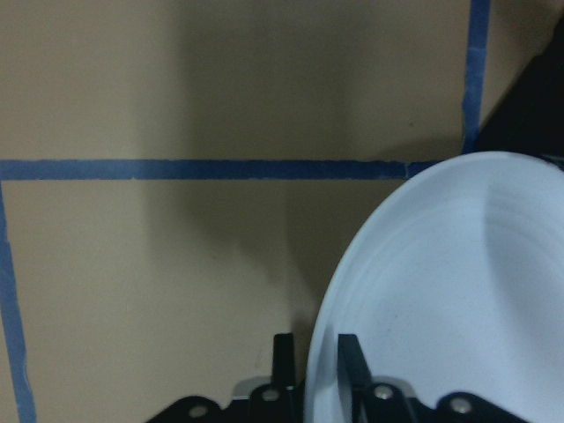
Q1. What's the distance from my viewpoint to the surface at (228, 366)?
A: 458mm
B: 109mm
C: 53mm
D: 223mm
A1. D

Q2. I'd like the distance from the camera to the surface at (136, 297).
A: 211mm
B: 114mm
A2. A

Q3. I'd like the distance from the camera to the surface at (143, 367).
A: 219mm
B: 477mm
C: 703mm
D: 323mm
A3. A

Q4. Quick check: how far is the surface at (542, 242) from the surface at (228, 366)?
A: 57mm
B: 82mm
C: 171mm
D: 119mm
A4. C

Q5. What's the range from the camera to the surface at (186, 371)?
A: 103mm
B: 222mm
A5. B

Q6. Where along the depth axis is the surface at (214, 392), counting from the camera?
A: 146mm
B: 226mm
A6. B

Q7. Estimate how far the surface at (143, 367) lies from the surface at (441, 138) in the physical scene.
A: 196mm
B: 53mm
C: 378mm
D: 102mm
A7. A

Q8. Depth of the surface at (441, 138) from the viewer?
A: 104mm
B: 810mm
C: 206mm
D: 409mm
A8. C

